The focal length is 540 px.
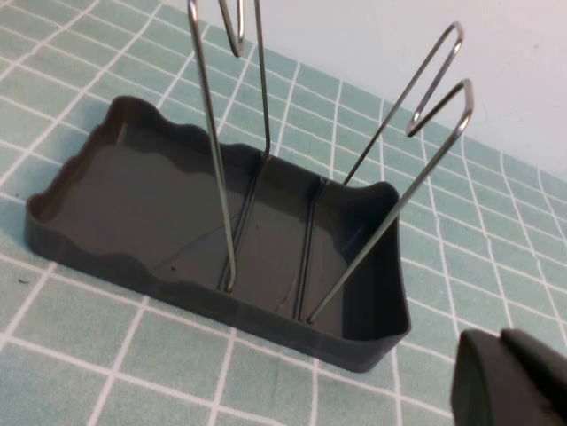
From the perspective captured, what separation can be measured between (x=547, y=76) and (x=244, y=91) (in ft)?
0.996

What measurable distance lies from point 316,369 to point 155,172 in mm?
162

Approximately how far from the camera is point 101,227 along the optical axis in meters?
0.301

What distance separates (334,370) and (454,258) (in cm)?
17.2

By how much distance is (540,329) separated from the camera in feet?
1.308

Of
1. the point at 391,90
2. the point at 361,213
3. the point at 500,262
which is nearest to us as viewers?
the point at 361,213

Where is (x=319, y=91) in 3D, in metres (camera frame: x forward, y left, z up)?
(0.530, -0.037, 0.131)

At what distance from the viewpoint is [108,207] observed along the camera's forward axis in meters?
0.313

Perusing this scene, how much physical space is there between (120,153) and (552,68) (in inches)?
16.66

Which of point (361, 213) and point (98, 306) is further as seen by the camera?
point (361, 213)

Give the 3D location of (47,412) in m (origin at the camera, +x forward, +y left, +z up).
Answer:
(0.222, 0.096, -0.077)

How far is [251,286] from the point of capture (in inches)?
12.37

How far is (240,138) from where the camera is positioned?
423 mm

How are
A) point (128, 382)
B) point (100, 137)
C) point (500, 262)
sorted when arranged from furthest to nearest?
point (500, 262) → point (100, 137) → point (128, 382)

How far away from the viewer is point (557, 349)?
0.391m

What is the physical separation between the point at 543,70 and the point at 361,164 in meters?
0.221

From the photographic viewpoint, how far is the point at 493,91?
21.80 inches

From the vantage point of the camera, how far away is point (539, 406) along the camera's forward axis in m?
0.084

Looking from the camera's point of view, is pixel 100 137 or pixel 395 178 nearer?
pixel 100 137

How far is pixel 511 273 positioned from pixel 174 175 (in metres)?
0.278

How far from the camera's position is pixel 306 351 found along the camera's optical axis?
0.957ft

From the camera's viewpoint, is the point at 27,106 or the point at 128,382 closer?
the point at 128,382

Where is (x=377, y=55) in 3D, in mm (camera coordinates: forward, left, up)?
(545, -97, 171)
